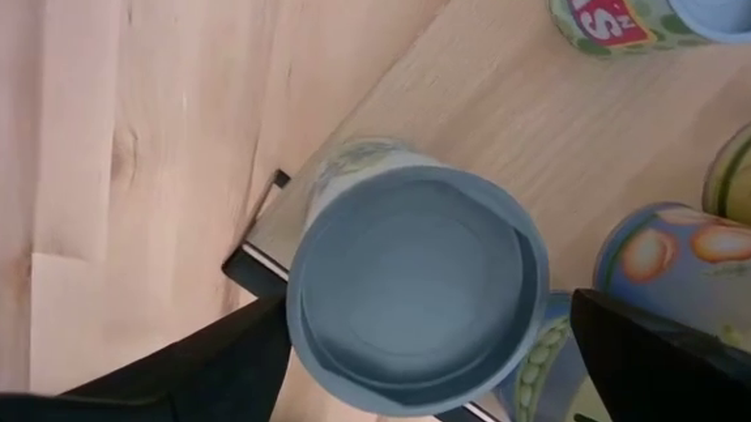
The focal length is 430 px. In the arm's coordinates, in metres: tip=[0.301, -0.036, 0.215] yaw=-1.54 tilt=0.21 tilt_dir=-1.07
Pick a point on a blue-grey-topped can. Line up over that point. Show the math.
Blue-grey-topped can: pixel (415, 289)
Spot straight below the gripper: (441, 304)
Offset right in the picture ≈ -0.007 m
Offset up in the picture ≈ 0.005 m
Picture right, in the arm's axes = (cos(yaw), sin(yaw)) = (cos(-1.54), sin(-1.54)) = (0.031, -1.000)
Picture up, in the arm's axes = (-sin(yaw), cos(yaw)) = (1.000, 0.031)
Move = offset right · picture right + offset up · picture up = -0.007 · (0.031, -1.000) + 0.005 · (1.000, 0.031) = (0.005, 0.007) m
Goal = tip + move = (0.301, -0.036) + (0.005, 0.007) = (0.306, -0.029) m
Length of the move = √(0.005² + 0.007²) = 0.009 m
Lined up before the move (within 0.02 m)? 0.009 < 0.02, so yes
